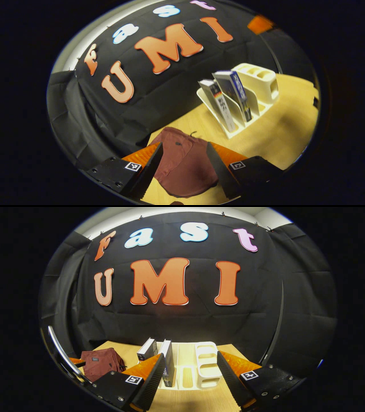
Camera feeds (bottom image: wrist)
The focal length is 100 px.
Q: Pick the nearer of the bookshelf seen at (204, 363) and the black cloth wall seen at (186, 319). Tell me briefly.
A: The bookshelf, by the look of it.
Q: Pick the nearer of the surface at (201, 380) and the surface at (149, 309). Tell me briefly.
A: The surface at (201, 380), by the look of it.
Q: Report the depth value at the surface at (158, 266). Report lengths in mm. Tell me briefly.
A: It's about 522 millimetres away.
Q: Camera-to-surface at (121, 243) range? Report lengths in mm. Tell me briefly.
A: Roughly 492 millimetres.
Q: How far from the camera would you say the surface at (181, 300) is? Report lengths in mm. Tell me briefly.
A: Close to 565 millimetres.
Q: Estimate how far the black cloth wall seen at (186, 319) lies from the surface at (149, 309) in the physical scene. Report lengths in mm. Tell me briefly.
A: My estimate is 228 millimetres.
Q: Say how far the bookshelf seen at (204, 363) is from the surface at (201, 380). Report lengths in mm. Tell me briefly.
A: My estimate is 83 millimetres.
